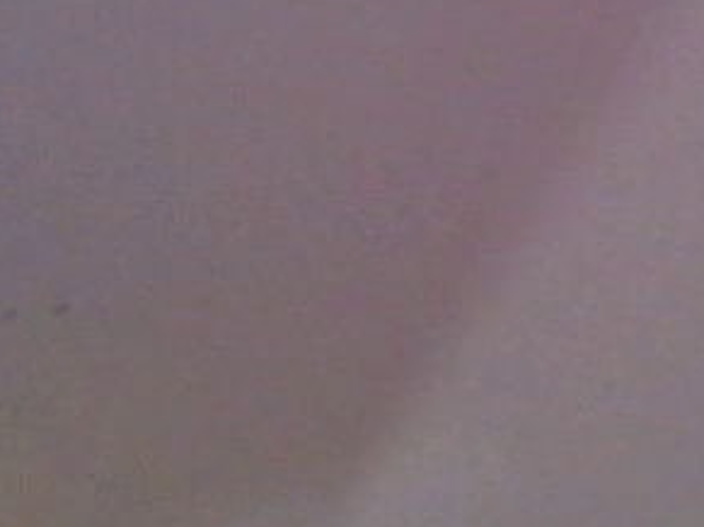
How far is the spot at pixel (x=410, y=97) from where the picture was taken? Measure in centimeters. 6.5
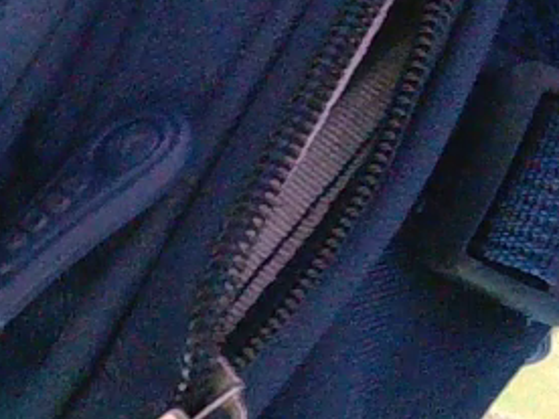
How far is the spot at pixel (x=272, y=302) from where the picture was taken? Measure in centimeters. 9.9
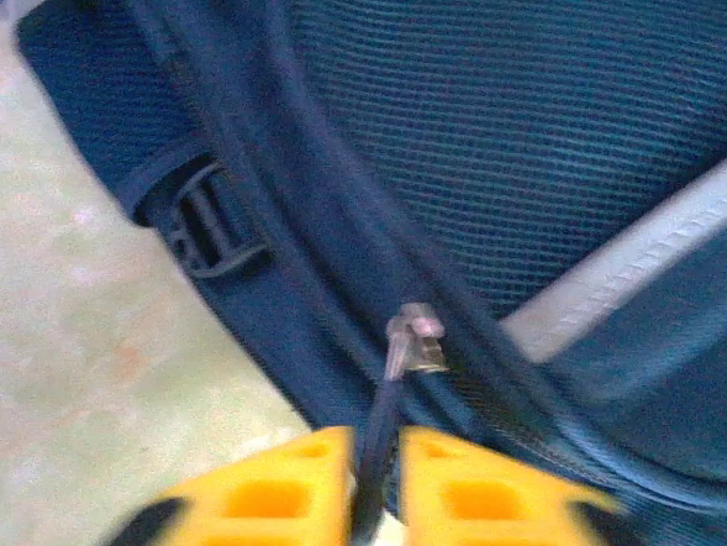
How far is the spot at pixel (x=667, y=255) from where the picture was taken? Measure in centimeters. 10.4
